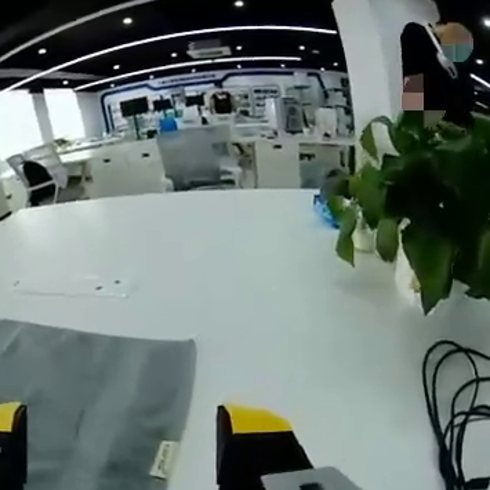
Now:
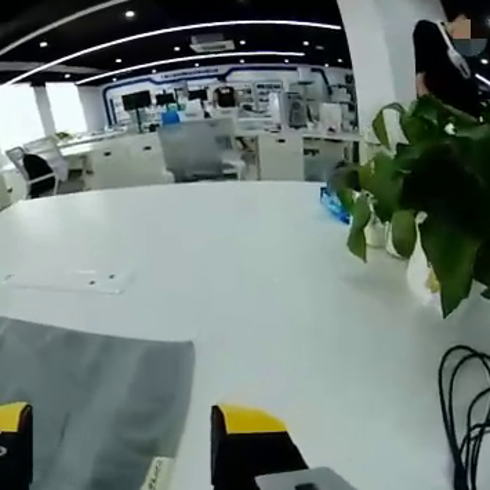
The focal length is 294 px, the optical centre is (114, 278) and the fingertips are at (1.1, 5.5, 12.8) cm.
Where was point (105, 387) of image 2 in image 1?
[114, 384]
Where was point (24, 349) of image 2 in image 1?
[38, 351]
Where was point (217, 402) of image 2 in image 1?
[222, 402]
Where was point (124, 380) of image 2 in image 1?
[132, 377]
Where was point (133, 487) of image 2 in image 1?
[144, 469]
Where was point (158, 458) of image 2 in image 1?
[165, 442]
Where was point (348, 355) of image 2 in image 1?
[337, 352]
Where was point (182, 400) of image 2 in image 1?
[185, 393]
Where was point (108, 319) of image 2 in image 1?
[116, 321]
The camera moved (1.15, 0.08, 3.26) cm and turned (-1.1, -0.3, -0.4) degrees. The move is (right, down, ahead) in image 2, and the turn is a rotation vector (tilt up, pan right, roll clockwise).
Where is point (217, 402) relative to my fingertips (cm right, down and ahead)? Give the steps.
In image 1: (222, 402)
Lens distortion: too large to triangulate
Estimated depth ≈ 24.2 cm
Right of the camera ≈ 9.5 cm
Down from the camera ≈ 11.4 cm
Offset = (right, down, depth) − fingertips = (9.5, 11.4, 24.2) − (1.1, 5.5, 12.8) = (8.4, 5.9, 11.4) cm
Is that point where the fingertips would close? no
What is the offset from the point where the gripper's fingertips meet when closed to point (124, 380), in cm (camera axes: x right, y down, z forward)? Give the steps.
In image 1: (132, 377)
Lens distortion: small
Without the rotation = (132, 377) rotated by (1.1, 0.3, 0.4) degrees = (133, 371)
Shift in x = 133 − 124 = 9 px, too small to triangulate
Estimated depth ≈ 29.0 cm
Right of the camera ≈ 1.0 cm
Down from the camera ≈ 10.5 cm
Offset = (right, down, depth) − fingertips = (1.0, 10.5, 29.0) − (1.1, 5.5, 12.8) = (-0.1, 5.0, 16.2) cm
Is that point where the fingertips would close? no
